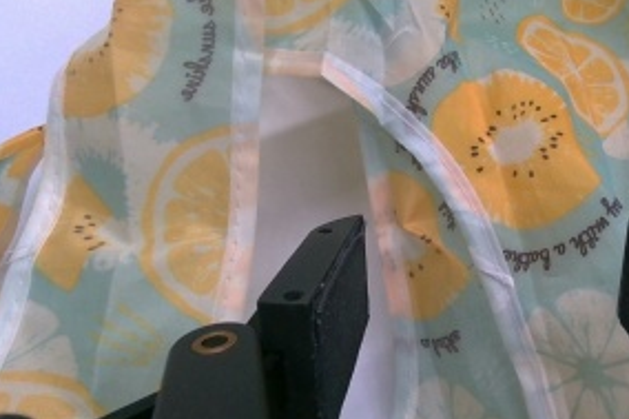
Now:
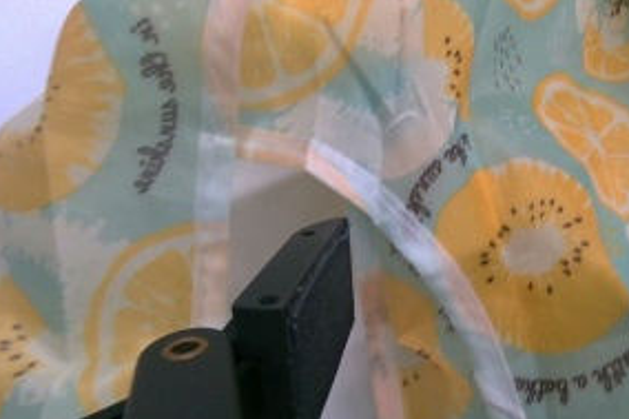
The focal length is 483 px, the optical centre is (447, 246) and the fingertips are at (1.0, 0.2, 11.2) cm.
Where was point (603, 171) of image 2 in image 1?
[580, 93]
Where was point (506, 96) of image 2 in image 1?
[491, 26]
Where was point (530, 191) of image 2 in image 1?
[512, 95]
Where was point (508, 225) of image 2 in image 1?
[494, 125]
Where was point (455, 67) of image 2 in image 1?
out of view
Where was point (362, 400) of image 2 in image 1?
[375, 292]
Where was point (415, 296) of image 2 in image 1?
[417, 186]
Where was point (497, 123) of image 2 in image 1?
[483, 44]
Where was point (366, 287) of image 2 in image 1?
[376, 191]
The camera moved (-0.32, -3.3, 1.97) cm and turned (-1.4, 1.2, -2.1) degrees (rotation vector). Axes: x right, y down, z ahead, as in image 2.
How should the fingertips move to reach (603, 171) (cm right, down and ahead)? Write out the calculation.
Match in image 1: (580, 93)
Lens distortion: small
With the camera's turn undone = (580, 93) rotated by (1.4, -1.2, 2.1) degrees = (576, 86)
Parallax in y = 86 - 171 = -85 px
Pixels from centre = 86 - 246 = -160 px
Depth = (focal length * move down - pixels from centre * move ahead) / parallax = (483 * (-3.3) - (-160) * 1.97) / (-85) = (-1593.9 - (-315.2)) / (-85) = -1278.7 / (-85) = 15.0 cm
Right of the camera = (x - centre x) * depth / focal length = (603 - 447) * 15.0 / 483 = 4.8 cm
Down from the camera = (y - centre y) * depth / focal length = (171 - 246) * 15.0 / 483 = -2.3 cm
Offset = (right, down, depth) - fingertips = (4.8, -2.3, 15.0) - (1.0, 0.2, 11.2) = (3.8, -2.5, 3.8) cm
Between the fingers? no
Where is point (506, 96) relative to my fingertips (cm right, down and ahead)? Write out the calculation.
Match in image 1: (491, 26)
Lens distortion: small
With the camera's turn undone = (491, 26) rotated by (1.4, -1.2, 2.1) degrees = (490, 14)
Parallax in y = 14 - 96 = -82 px
Pixels from centre = 14 - 246 = -232 px
Depth = (focal length * move down - pixels from centre * move ahead) / parallax = (483 * (-3.3) - (-232) * 1.97) / (-82) = (-1593.9 - (-457.04)) / (-82) = -1136.86 / (-82) = 13.9 cm
Right of the camera = (x - centre x) * depth / focal length = (506 - 447) * 13.9 / 483 = 1.7 cm
Down from the camera = (y - centre y) * depth / focal length = (96 - 246) * 13.9 / 483 = -4.3 cm
Offset = (right, down, depth) - fingertips = (1.7, -4.3, 13.9) - (1.0, 0.2, 11.2) = (0.7, -4.5, 2.7) cm
Between the fingers? no
